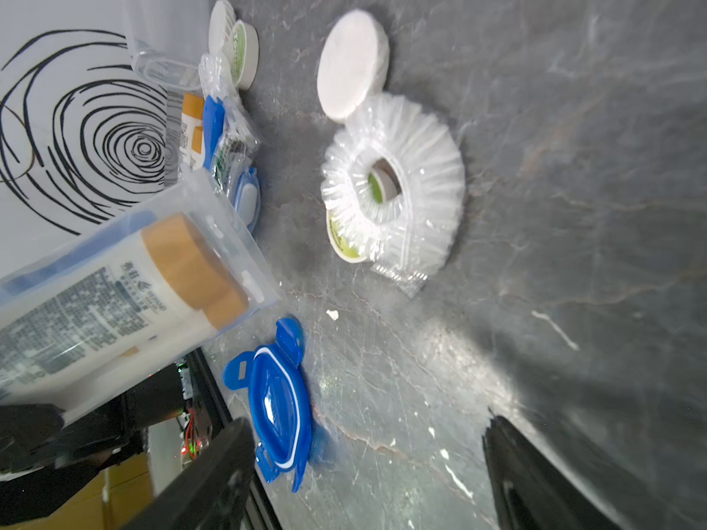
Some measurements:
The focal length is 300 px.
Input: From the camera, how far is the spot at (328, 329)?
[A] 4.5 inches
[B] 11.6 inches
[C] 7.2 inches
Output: C
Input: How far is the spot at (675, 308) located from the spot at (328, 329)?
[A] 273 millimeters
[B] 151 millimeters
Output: B
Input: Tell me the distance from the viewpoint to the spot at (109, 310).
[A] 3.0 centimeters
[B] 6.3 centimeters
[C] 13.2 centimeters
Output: C
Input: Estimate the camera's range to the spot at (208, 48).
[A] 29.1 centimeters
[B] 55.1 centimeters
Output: A
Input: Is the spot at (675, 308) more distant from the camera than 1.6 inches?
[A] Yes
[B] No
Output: A
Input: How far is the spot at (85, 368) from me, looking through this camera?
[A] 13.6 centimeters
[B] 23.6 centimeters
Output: A
